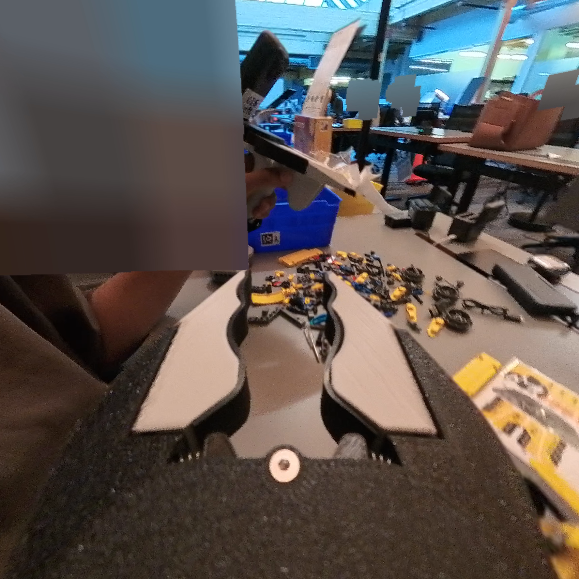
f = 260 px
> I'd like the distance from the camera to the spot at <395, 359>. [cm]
8.0 centimeters
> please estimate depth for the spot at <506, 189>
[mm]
3690 millimeters
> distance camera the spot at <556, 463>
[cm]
23.0 centimeters
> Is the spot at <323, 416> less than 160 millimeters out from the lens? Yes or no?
Yes
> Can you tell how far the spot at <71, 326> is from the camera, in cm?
30.7 centimeters
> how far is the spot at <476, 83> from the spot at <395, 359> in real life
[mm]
6451 millimeters
